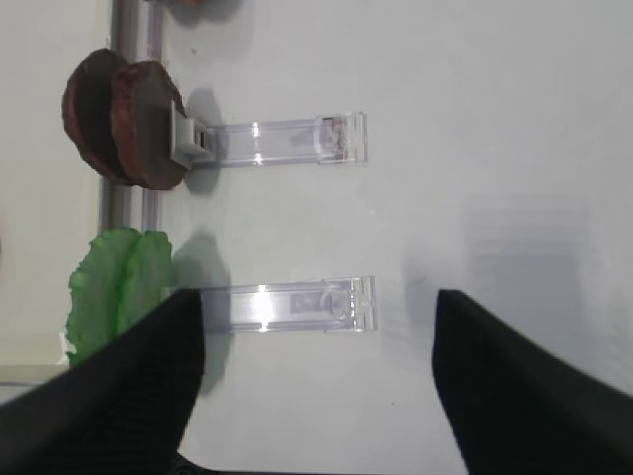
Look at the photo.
Looking at this photo, what's the depth of the spot at pixel (588, 417)?
1) 0.065 metres
2) 0.044 metres
1)
Which one is closer to the lens, the spot at pixel (49, 48) or the spot at pixel (428, 175), in this image?
1) the spot at pixel (428, 175)
2) the spot at pixel (49, 48)
1)
So how far away from us is the spot at pixel (275, 82) in this picture?
1) 0.206 metres
2) 0.383 metres
2)
Estimate the distance that separates the spot at pixel (242, 70) and the spot at pixel (588, 417).
1) 0.368 metres
2) 0.130 metres
3) 0.219 metres
4) 0.077 metres
1)
Give the depth of the spot at pixel (497, 57) relative to the camera.
1) 0.361 metres
2) 0.640 metres
1)
